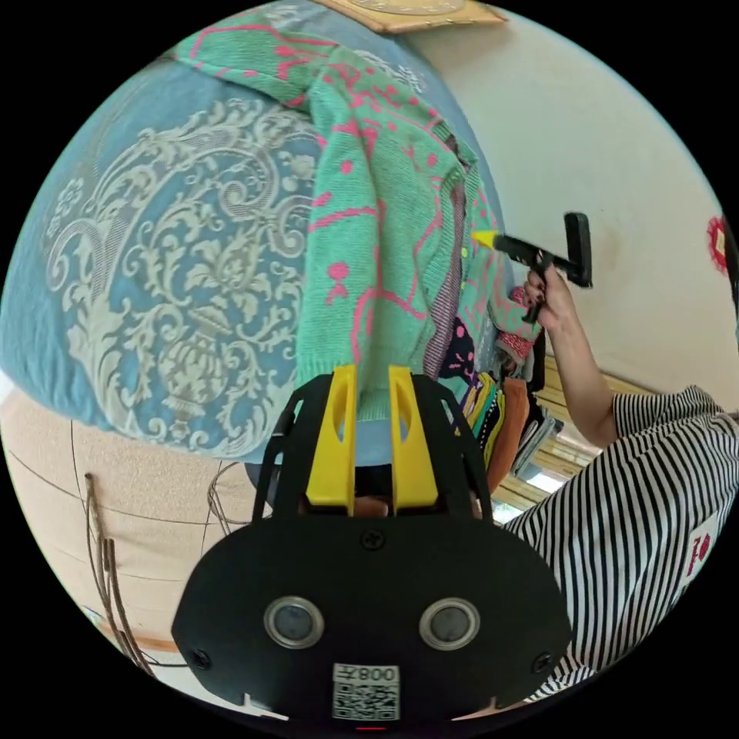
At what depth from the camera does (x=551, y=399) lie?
1.272 meters

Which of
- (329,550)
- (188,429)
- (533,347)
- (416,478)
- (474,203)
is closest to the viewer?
(329,550)

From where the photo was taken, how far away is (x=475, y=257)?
1.470 feet

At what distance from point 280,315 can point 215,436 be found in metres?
0.136

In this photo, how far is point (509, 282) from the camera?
82.6cm

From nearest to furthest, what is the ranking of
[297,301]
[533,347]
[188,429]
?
[188,429]
[297,301]
[533,347]

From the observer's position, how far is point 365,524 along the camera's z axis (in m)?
0.050

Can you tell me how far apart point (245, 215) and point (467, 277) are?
0.458m

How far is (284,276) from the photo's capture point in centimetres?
18.9

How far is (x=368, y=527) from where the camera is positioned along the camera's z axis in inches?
1.94

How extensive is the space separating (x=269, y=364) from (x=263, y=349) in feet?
0.053

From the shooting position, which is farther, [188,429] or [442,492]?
[188,429]

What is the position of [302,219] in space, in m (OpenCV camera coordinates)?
(-0.069, -0.156, 0.180)

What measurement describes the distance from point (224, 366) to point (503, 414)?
73.7 cm

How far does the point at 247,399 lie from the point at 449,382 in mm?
411

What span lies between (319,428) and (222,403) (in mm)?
150

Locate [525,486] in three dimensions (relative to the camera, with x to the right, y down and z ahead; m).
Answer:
(1.141, 0.832, 1.237)

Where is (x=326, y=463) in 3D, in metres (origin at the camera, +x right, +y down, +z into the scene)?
(-0.016, 0.031, 0.072)

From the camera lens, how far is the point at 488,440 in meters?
0.628

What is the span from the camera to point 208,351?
156 millimetres

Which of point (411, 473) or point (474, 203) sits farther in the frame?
point (474, 203)

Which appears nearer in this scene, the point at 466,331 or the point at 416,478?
the point at 416,478

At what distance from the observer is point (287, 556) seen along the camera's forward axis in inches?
1.63
